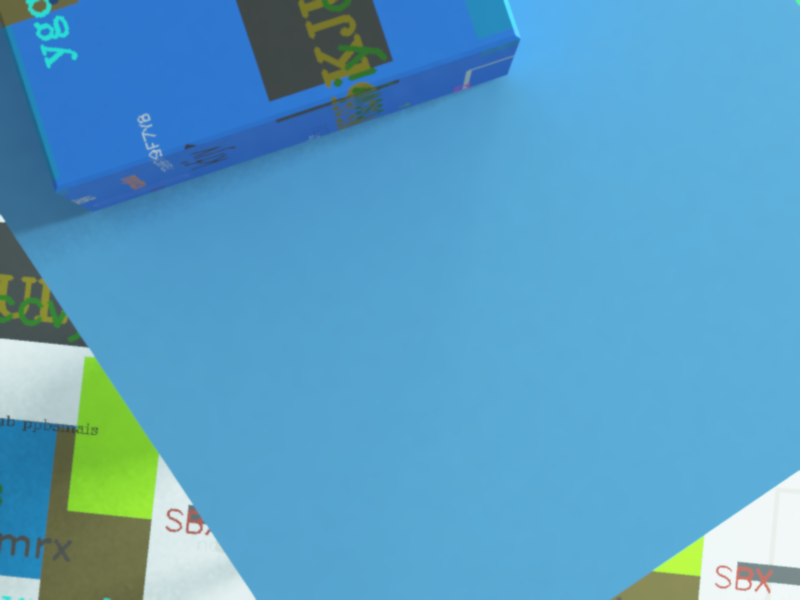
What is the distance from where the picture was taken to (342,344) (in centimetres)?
31.7

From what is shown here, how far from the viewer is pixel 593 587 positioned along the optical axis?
0.315m

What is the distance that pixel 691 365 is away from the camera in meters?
0.317

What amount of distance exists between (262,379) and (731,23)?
12.1 centimetres

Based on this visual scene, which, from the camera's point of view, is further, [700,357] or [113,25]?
[700,357]

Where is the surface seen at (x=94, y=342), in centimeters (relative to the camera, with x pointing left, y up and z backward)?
(6.2, -0.9, -31.7)

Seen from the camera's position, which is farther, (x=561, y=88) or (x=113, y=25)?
(x=561, y=88)

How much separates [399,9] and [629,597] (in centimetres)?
68.7

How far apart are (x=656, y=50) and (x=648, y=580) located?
0.643 metres

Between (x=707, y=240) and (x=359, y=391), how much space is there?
78mm

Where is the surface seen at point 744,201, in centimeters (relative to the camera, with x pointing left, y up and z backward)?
(-7.1, 2.0, -31.8)

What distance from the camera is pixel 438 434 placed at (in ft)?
1.037

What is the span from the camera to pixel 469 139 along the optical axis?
319mm

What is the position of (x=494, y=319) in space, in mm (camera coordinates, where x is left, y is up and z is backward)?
(-19, -4, -317)

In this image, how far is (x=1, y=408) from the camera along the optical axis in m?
0.921

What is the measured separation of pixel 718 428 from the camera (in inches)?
12.45

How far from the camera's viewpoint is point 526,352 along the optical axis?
0.317 meters

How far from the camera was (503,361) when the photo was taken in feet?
1.039

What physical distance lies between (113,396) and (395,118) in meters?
0.633

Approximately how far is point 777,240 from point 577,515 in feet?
0.229
